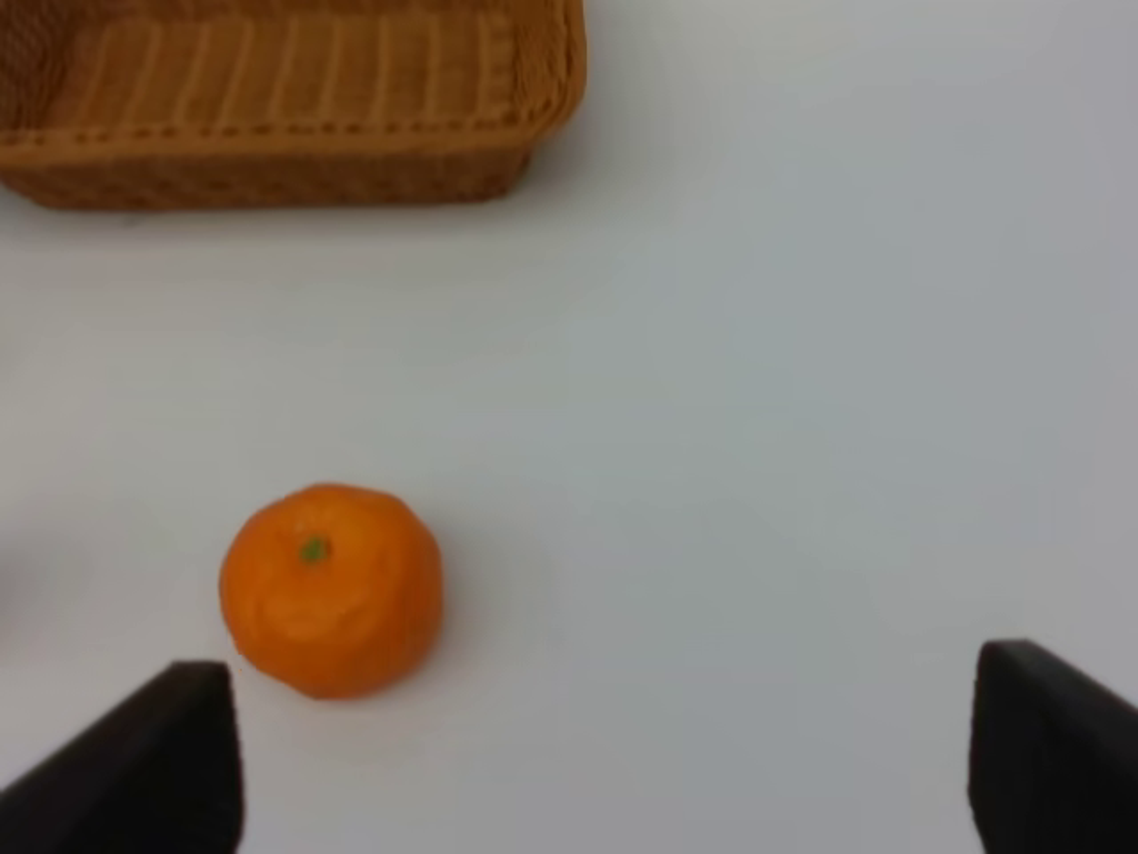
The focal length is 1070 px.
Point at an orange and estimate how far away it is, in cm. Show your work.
Location: (331, 589)
Endpoints: (219, 591), (441, 591)
Size in pixels = 441 - 219 = 222 px
Physical size ≈ 7.2 cm
Distance from the camera = focal length · physical size / size in pixels = 1070 · 7.2 / 222 = 34.7 cm
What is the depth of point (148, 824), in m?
0.10
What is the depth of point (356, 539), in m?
0.35
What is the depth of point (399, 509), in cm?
36.5
